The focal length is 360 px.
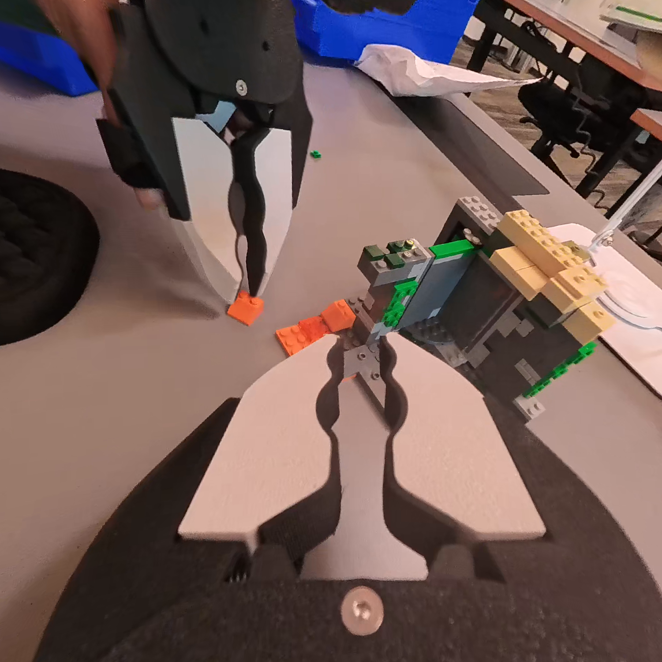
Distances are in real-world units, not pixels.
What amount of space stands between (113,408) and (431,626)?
0.182 meters

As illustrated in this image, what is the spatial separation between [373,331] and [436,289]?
4.9cm

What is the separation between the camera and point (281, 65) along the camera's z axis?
0.613 ft

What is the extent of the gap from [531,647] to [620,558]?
0.085 feet

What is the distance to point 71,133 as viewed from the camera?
312mm

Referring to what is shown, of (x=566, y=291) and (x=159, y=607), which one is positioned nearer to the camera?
(x=159, y=607)

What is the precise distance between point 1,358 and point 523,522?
232 millimetres

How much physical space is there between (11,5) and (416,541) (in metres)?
0.281

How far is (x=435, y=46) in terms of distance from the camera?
0.611 m

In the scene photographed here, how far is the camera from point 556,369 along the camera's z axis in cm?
19.2

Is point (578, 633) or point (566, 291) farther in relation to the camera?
point (566, 291)

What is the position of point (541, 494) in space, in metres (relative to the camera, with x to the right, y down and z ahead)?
(0.041, 0.033, 0.063)

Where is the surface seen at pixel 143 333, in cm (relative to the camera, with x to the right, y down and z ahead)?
(-10.4, 0.4, 21.1)

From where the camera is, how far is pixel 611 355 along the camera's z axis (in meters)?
0.293

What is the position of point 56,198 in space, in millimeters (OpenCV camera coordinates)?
(-162, -76, 237)

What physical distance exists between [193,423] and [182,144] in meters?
0.128

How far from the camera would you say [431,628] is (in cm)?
4.3

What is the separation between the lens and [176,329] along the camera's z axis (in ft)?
0.714

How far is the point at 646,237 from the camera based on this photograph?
2224 millimetres

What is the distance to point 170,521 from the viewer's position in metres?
0.065
